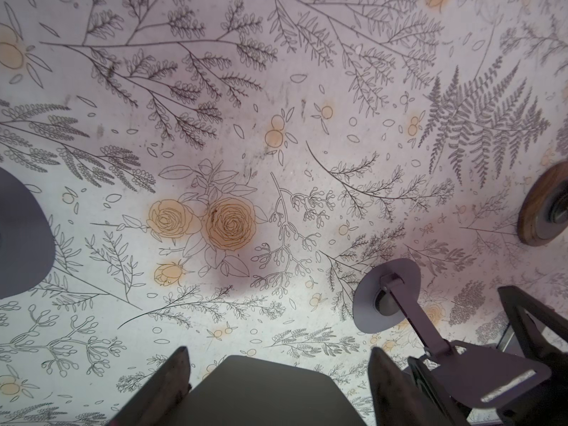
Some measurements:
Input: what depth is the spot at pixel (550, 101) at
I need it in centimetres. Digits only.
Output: 23.6
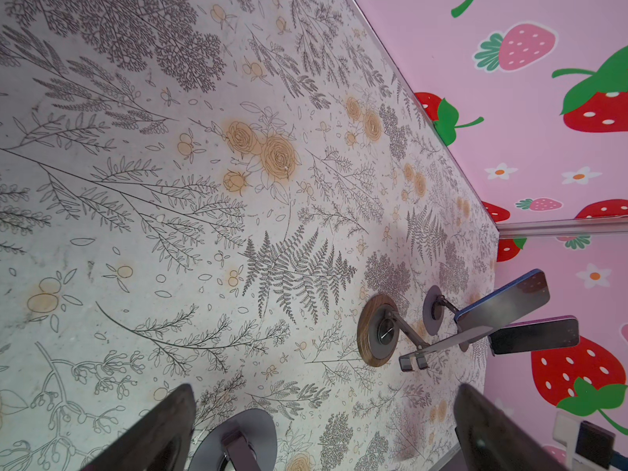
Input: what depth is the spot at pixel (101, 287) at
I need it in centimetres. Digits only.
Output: 18.3
